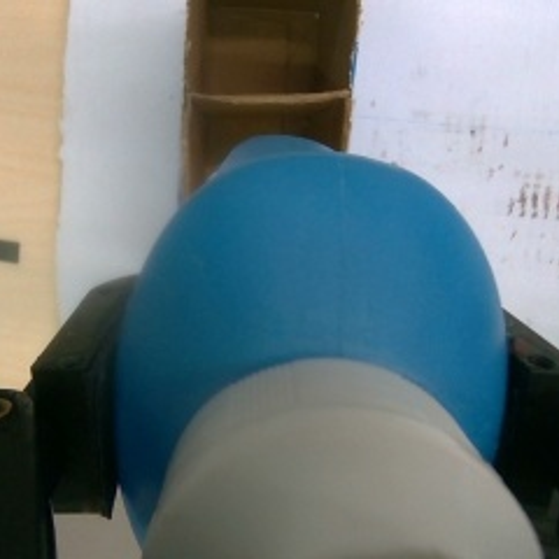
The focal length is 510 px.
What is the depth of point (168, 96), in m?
0.461
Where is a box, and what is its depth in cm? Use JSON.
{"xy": [269, 50], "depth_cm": 44.2}
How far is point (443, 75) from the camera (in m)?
0.447
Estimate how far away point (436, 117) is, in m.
0.454
